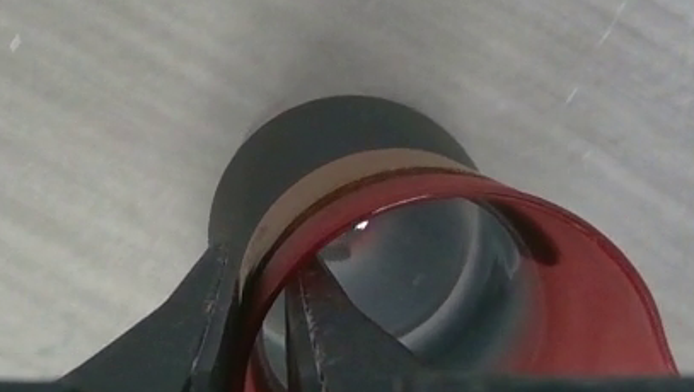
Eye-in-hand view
estimated depth of the surface at [173, 379]: 7.9 cm
depth at the surface at [469, 28]: 24.8 cm
dist the surface at [123, 149] to the surface at [336, 191]: 12.6 cm
